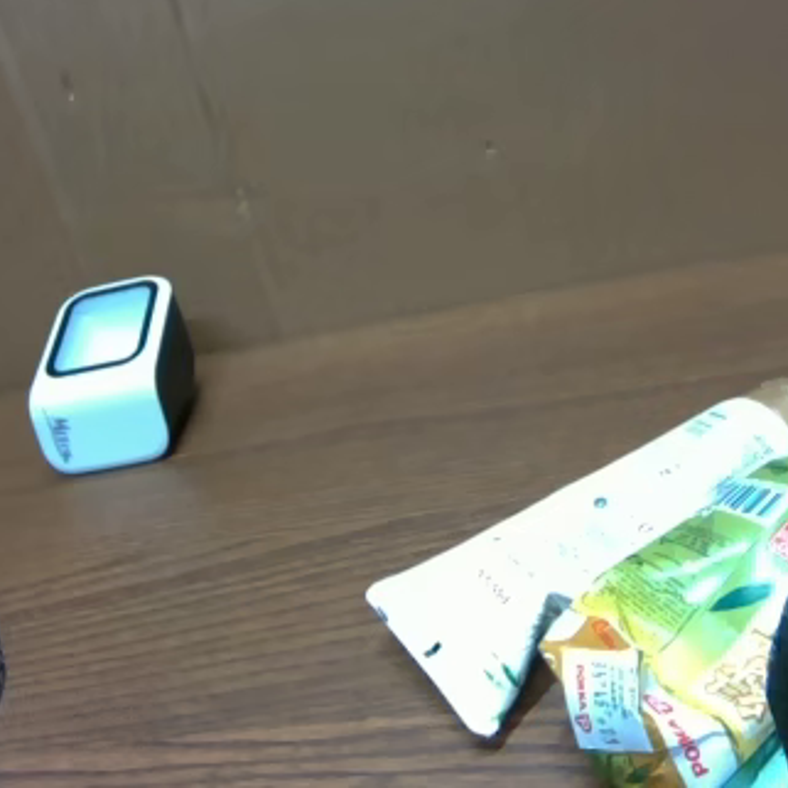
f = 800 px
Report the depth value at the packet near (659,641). 258 millimetres
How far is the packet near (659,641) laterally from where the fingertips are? 90 millimetres right
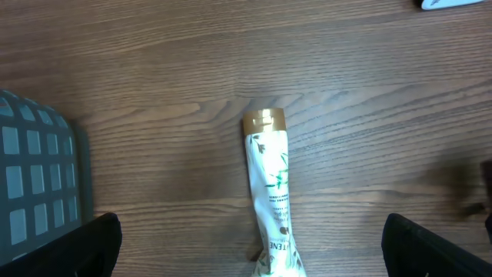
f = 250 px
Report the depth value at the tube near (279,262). 251 millimetres
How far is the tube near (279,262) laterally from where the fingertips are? 33 millimetres right
